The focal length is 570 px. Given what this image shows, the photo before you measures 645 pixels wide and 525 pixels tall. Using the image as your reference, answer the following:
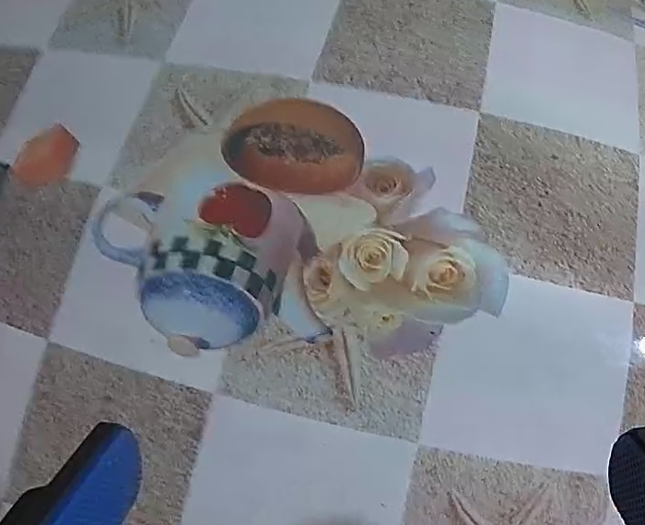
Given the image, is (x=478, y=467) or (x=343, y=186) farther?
(x=343, y=186)

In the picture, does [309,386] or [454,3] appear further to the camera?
[454,3]

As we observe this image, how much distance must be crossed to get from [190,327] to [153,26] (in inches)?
5.42

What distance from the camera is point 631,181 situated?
0.190 metres

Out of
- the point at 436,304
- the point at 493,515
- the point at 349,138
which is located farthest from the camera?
the point at 349,138

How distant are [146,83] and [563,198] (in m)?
0.171

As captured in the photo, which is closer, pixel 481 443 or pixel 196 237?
pixel 481 443

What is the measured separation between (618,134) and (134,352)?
0.197 meters

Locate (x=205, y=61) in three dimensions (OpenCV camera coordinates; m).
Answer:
(-0.049, -0.082, 0.220)

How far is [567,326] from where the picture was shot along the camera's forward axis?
0.570 ft

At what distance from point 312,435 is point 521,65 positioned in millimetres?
162

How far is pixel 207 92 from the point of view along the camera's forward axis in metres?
0.215

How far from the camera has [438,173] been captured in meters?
0.196

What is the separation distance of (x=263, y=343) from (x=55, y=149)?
0.121 m

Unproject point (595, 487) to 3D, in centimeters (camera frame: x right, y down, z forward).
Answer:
(8.6, 7.2, 15.5)

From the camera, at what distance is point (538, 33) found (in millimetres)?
214

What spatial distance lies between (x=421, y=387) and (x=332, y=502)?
0.148 feet

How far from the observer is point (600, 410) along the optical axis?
164 mm

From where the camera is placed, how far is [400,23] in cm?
22.0

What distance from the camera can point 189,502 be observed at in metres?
0.163

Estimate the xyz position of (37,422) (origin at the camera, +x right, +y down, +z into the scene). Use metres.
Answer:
(-0.100, 0.055, 0.174)

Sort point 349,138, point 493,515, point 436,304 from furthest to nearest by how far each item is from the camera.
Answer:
point 349,138
point 436,304
point 493,515

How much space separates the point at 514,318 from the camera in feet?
0.578
